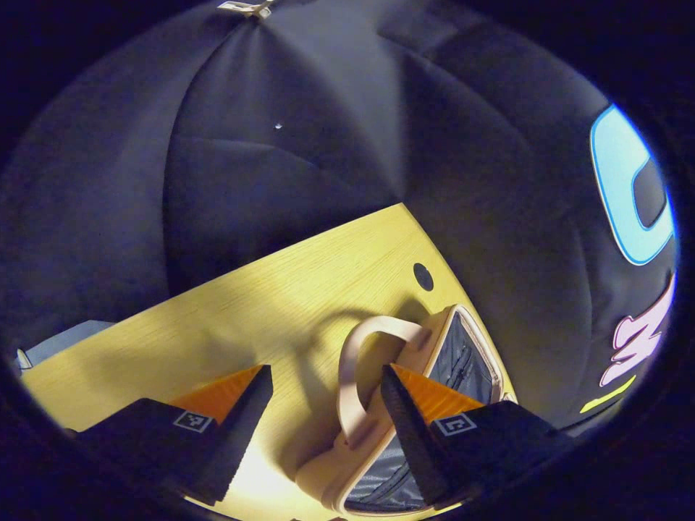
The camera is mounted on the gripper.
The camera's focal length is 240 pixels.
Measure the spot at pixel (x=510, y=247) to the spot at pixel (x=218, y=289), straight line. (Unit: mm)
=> Around 434 mm.
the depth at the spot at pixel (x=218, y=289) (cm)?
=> Maybe 17.1 cm.
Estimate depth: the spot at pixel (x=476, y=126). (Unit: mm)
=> Somewhere near 260 mm.
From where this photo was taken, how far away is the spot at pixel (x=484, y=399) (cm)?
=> The camera is 24.7 cm from the spot at pixel (x=484, y=399).
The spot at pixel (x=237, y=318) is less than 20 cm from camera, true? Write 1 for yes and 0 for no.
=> 1
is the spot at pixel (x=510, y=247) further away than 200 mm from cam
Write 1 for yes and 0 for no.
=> 1
